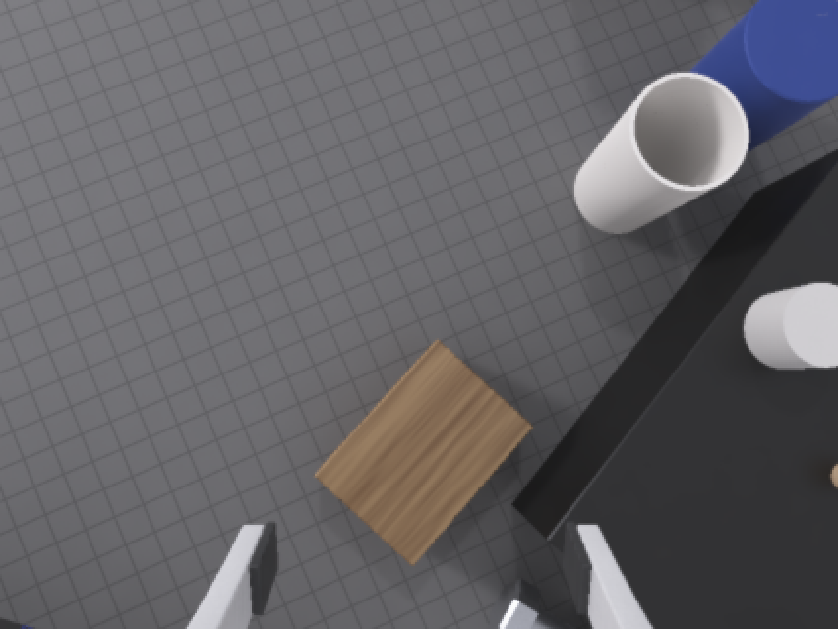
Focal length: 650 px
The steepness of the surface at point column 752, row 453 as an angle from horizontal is 0°.
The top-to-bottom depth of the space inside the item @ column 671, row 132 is 5.6 centimetres.
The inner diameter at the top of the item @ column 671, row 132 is 3.3 centimetres.
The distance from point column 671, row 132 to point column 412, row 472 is 14.4 centimetres.
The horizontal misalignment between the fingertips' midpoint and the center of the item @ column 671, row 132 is 13.7 centimetres.
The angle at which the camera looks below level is 83°.
